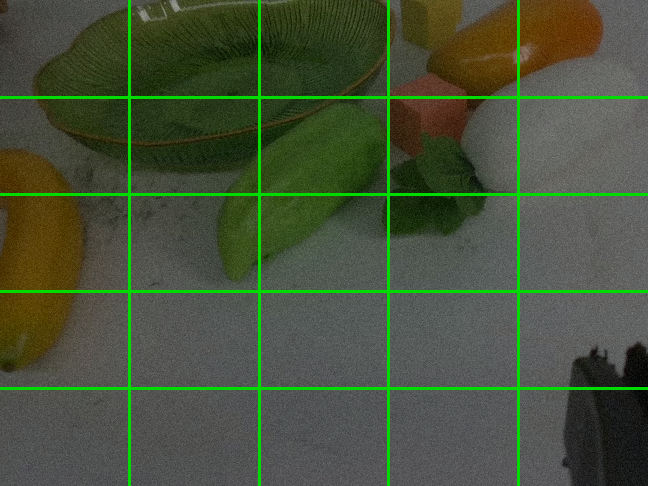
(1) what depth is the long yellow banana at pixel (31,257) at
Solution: about 305 millimeters
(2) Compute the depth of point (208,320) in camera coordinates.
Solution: about 302 millimeters
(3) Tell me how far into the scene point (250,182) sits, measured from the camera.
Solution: about 309 millimeters
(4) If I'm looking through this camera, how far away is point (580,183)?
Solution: about 334 millimeters
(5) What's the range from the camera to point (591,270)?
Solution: about 285 millimeters
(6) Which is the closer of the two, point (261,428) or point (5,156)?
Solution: point (261,428)
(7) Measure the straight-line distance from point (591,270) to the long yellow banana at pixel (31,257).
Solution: about 267 millimeters
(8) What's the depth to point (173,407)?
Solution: about 268 millimeters
